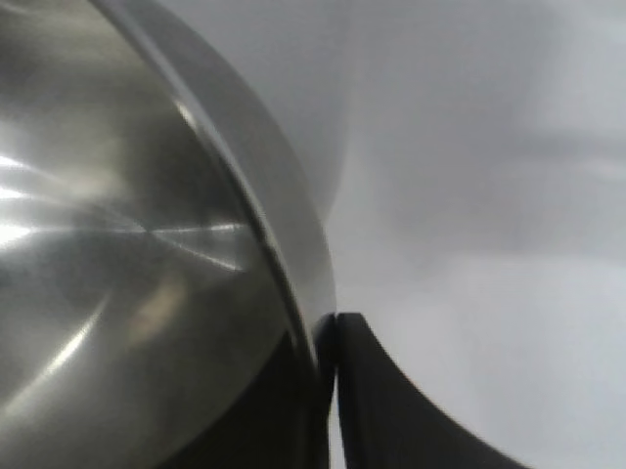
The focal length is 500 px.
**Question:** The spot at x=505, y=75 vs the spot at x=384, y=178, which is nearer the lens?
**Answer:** The spot at x=505, y=75.

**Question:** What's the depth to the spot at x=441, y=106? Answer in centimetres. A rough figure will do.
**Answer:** 18cm.

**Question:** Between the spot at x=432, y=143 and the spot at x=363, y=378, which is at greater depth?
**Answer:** The spot at x=432, y=143.

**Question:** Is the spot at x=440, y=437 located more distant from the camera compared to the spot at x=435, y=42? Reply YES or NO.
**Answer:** NO.

